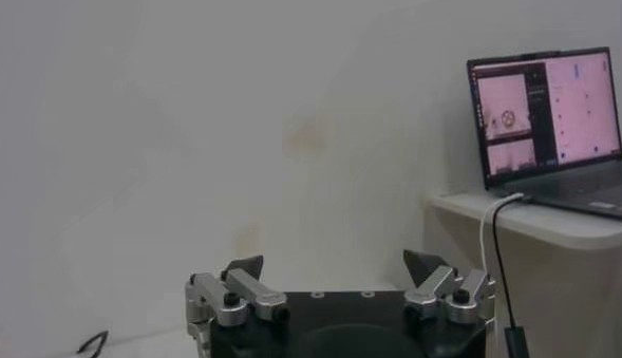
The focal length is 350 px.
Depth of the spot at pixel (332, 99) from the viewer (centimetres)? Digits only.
67.9
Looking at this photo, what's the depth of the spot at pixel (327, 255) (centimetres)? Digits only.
70.8
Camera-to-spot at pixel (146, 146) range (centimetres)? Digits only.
61.4
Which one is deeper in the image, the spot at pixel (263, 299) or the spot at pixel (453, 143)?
spot at pixel (453, 143)
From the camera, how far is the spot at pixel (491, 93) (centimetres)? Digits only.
69.1
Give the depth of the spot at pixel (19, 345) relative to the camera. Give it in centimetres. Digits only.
60.2
